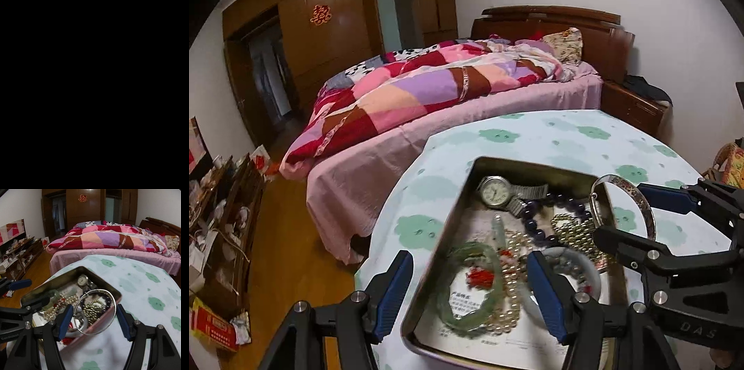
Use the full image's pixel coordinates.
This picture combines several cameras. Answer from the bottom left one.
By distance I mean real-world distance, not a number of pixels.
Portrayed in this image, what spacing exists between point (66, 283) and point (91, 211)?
127.44 inches

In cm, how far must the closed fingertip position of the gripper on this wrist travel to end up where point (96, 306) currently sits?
6.5

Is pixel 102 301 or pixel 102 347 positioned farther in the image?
pixel 102 301

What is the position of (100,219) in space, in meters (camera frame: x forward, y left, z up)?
(2.586, -0.339, 2.240)

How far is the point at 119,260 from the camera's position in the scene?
0.355 meters

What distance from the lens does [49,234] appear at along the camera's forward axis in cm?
288.0

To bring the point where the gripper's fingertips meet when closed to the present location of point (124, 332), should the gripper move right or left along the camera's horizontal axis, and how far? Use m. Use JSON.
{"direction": "right", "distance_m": 0.030}

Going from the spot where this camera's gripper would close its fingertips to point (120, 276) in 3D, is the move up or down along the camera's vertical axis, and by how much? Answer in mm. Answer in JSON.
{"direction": "up", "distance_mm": 55}

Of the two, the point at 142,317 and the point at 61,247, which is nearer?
the point at 142,317

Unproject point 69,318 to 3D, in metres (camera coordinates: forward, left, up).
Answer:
(0.097, 0.026, -0.049)

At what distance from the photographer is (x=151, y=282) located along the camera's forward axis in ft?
0.826

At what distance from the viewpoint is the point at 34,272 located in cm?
134.2

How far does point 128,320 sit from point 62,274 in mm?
191

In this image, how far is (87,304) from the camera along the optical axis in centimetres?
19.0

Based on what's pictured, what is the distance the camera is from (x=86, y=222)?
163.8cm

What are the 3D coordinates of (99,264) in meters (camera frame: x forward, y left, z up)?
(0.326, -0.037, 0.058)

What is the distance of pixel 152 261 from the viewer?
81.2 cm

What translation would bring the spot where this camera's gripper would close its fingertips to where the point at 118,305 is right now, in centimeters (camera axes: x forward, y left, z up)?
(-1.7, -3.3, 0.8)

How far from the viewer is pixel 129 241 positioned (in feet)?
2.676

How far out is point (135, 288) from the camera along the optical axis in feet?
0.785

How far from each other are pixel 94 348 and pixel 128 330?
0.369 ft

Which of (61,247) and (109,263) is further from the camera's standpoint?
(61,247)

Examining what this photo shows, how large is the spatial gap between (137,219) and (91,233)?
9.855 ft

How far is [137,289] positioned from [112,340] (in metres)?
0.171

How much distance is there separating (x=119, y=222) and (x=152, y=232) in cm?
150.8

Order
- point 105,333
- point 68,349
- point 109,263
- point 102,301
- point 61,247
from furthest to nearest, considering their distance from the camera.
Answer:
1. point 61,247
2. point 109,263
3. point 102,301
4. point 105,333
5. point 68,349

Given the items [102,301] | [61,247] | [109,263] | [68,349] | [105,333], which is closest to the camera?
[68,349]
